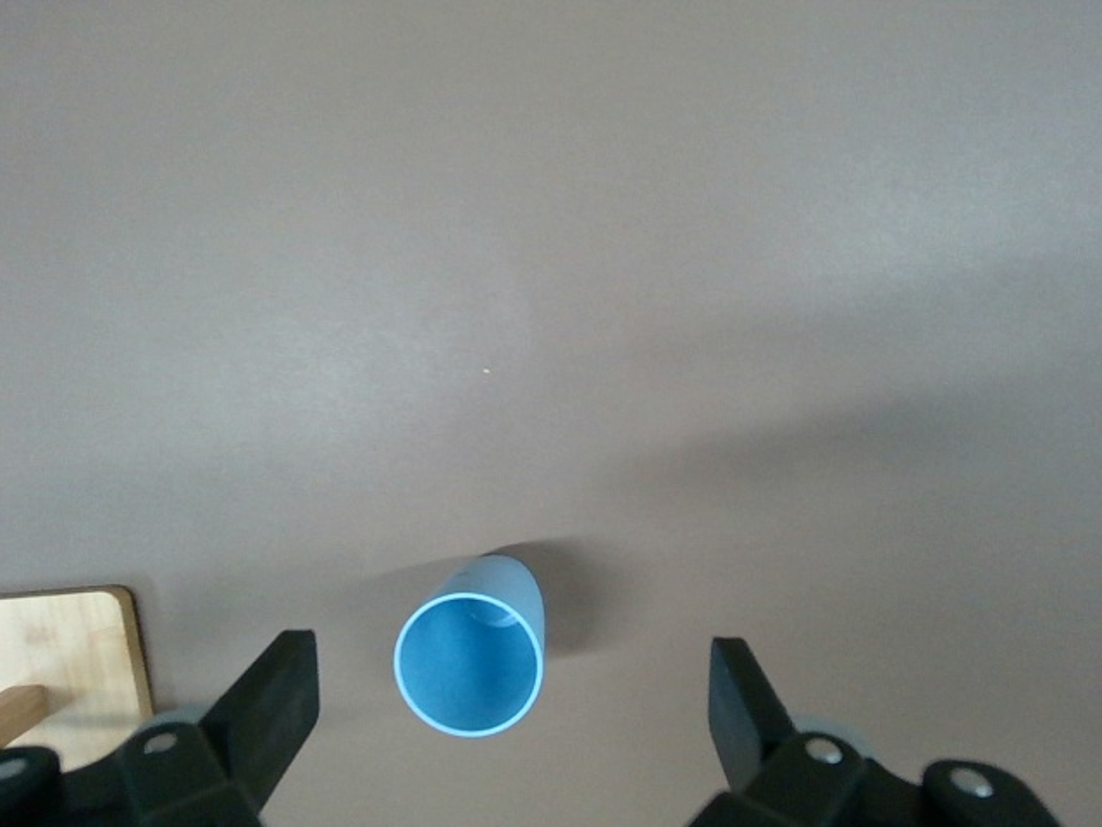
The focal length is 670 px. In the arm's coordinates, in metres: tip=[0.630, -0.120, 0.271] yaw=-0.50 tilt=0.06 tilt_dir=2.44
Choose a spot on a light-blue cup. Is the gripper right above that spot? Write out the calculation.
Light-blue cup: at (469, 659)
Where the gripper would land: (567, 484)
Error right in the picture ≈ -0.062 m
Error up in the picture ≈ -0.103 m
Picture right, in the arm's axes = (cos(yaw), sin(yaw)) = (cos(-0.50), sin(-0.50)) = (0.878, -0.479)
Picture up, in the arm's axes = (-sin(yaw), cos(yaw)) = (0.479, 0.878)
Move = error right · picture right + error up · picture up = -0.062 · (0.878, -0.479) + (-0.103) · (0.479, 0.878) = (-0.104, -0.061) m
Target = tip + move = (0.630, -0.120) + (-0.104, -0.061) = (0.526, -0.181) m
Length of the move = √((-0.104)² + (-0.061)²) = 0.121 m
Lined up (within 0.02 m)? 0.121 ≥ 0.02, so no
